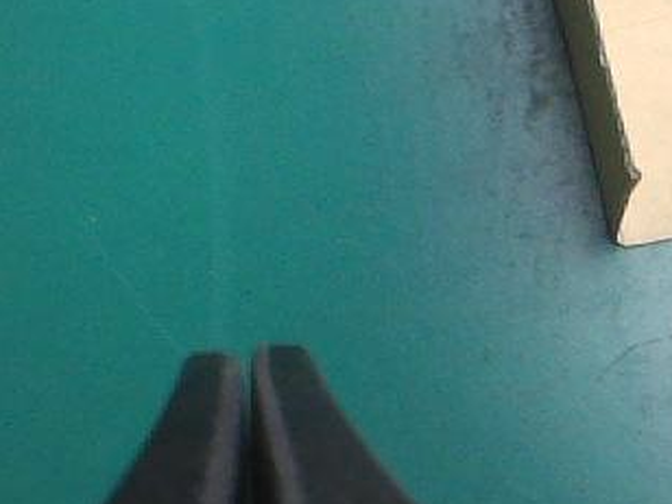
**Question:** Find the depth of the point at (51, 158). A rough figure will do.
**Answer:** 42 centimeters.

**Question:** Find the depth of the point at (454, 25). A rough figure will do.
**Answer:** 39 centimeters.

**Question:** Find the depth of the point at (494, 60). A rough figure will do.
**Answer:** 38 centimeters.

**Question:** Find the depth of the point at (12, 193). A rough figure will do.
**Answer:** 42 centimeters.

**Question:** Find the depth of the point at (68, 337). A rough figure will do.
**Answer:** 40 centimeters.

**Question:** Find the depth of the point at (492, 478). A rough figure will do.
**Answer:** 36 centimeters.

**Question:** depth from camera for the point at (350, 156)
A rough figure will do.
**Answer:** 39 centimeters.

